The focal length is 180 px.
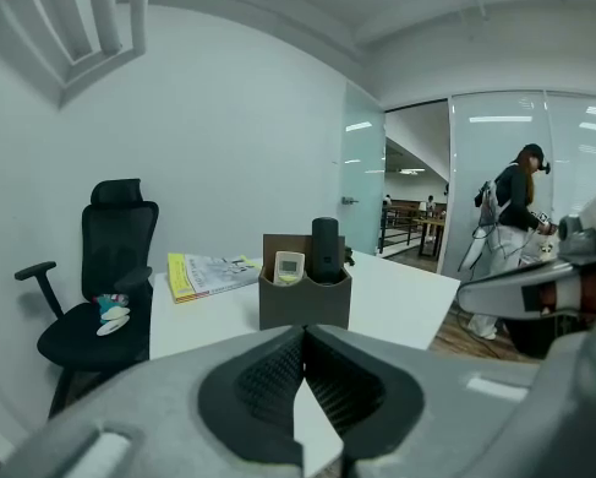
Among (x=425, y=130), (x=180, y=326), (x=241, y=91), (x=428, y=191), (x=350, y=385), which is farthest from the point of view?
(x=428, y=191)

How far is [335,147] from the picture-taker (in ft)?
5.82

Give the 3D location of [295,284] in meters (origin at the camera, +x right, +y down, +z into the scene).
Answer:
(-0.004, 0.076, 0.301)

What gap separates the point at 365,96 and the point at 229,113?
180.6 centimetres

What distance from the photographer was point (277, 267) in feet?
1.06

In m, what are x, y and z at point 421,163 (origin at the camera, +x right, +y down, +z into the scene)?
(2.601, -1.595, 3.286)

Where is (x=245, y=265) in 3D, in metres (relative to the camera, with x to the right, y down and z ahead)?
(-0.169, 0.084, 0.578)

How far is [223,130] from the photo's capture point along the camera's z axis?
1135 mm

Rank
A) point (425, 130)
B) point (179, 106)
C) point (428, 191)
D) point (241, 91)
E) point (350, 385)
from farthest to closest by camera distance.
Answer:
point (428, 191) > point (425, 130) > point (241, 91) > point (179, 106) > point (350, 385)

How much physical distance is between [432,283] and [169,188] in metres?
1.41

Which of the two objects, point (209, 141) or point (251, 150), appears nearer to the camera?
point (209, 141)

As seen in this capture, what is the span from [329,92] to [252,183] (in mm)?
1318

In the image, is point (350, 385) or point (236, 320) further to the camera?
point (236, 320)

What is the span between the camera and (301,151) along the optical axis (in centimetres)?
154.2

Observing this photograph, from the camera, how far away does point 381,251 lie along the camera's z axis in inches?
125.67

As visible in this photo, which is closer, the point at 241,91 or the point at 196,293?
the point at 196,293

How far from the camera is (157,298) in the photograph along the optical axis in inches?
14.49

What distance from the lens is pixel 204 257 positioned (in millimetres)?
556

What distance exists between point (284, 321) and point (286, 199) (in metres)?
1.33

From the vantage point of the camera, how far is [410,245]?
398.4cm

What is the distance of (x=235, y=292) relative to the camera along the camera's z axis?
1.419 feet

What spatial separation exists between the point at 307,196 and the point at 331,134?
0.72 m

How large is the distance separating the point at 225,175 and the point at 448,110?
2.50m
